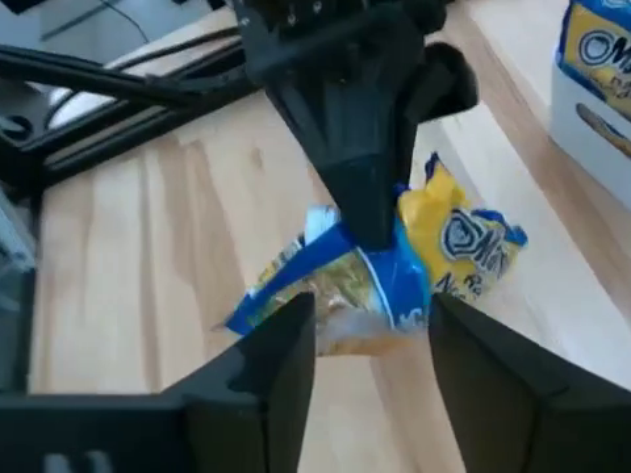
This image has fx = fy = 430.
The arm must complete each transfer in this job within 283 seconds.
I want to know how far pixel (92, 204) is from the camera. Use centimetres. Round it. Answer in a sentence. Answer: The depth is 50 cm.
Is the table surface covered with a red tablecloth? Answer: No, the table surface is bare, light-coloured wood.
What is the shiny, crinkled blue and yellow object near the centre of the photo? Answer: It is a packet that appears to be a snack wrapper.
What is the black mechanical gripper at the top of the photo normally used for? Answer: It is normally used for grasping and moving objects.
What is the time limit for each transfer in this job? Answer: The time limit for each transfer is 283 seconds.
